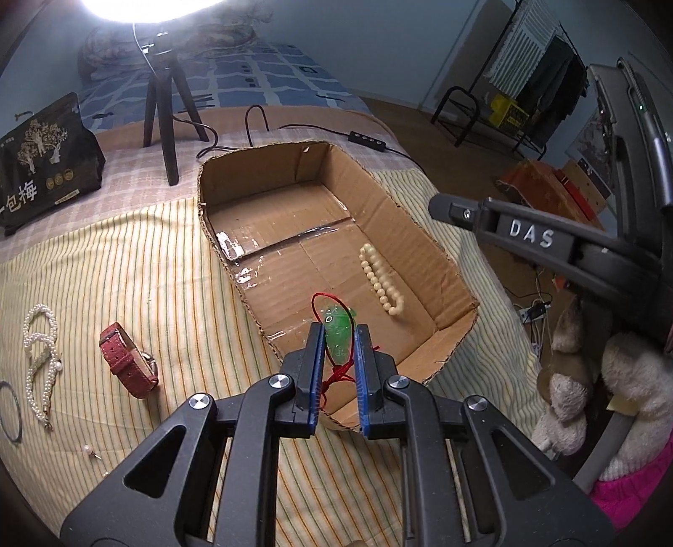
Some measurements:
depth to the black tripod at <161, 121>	23.1 cm
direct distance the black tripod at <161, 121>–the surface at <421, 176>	40.8 cm
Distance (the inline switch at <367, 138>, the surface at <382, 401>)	46.2 cm
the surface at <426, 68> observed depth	146.3 cm
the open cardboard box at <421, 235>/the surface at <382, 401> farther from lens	the open cardboard box at <421, 235>
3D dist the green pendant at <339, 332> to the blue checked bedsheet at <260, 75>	81.3 cm
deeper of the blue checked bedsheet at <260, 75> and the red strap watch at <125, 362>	the blue checked bedsheet
